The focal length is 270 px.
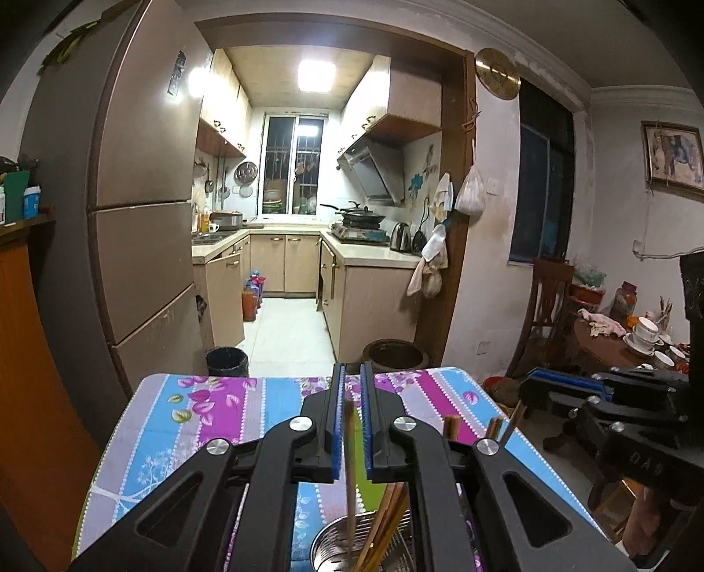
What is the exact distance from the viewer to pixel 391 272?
1.590 meters

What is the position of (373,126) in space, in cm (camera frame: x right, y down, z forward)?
(15.2, -115.0, 153.0)

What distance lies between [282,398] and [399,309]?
129.6 centimetres

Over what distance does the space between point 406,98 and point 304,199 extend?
7.230 ft

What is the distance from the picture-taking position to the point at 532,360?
1.550 m

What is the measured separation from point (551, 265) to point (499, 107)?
1.078 meters

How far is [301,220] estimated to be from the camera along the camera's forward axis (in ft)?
10.670

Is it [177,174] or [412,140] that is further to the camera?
[412,140]

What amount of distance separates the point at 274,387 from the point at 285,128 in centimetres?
333.9

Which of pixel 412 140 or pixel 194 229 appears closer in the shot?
pixel 412 140

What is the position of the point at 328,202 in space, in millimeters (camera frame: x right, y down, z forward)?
(-272, -1204, 3201)

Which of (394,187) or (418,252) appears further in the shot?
(394,187)

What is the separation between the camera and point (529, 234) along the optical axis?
4.882ft

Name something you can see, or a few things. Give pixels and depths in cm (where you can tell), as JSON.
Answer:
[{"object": "wooden chopstick", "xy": [350, 440]}, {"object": "chair", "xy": [546, 299], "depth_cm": 154.0}, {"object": "metal holder", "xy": [335, 541]}]

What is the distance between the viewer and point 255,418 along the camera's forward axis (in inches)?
16.91

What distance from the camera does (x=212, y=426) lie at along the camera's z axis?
390mm

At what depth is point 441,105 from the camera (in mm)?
1276

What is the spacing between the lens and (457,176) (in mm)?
1256
